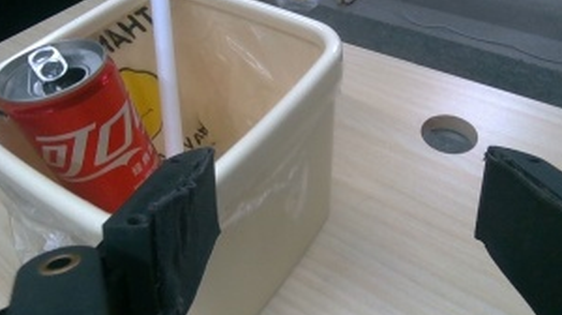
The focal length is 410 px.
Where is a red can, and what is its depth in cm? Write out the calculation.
Location: (59, 87)
Edges: (39, 154), (124, 86)
Span in pixels = sqrt((124 - 39)^2 + (154 - 86)^2) = 109 px
Physical span ≈ 5.4 cm
Depth = focal length * physical span / span in pixels = 410 * 5.4 / 109 = 20.3 cm
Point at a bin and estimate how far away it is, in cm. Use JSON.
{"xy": [257, 53], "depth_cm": 26.9}
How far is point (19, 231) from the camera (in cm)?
21.1
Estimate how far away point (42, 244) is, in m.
0.203
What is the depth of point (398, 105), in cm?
39.6
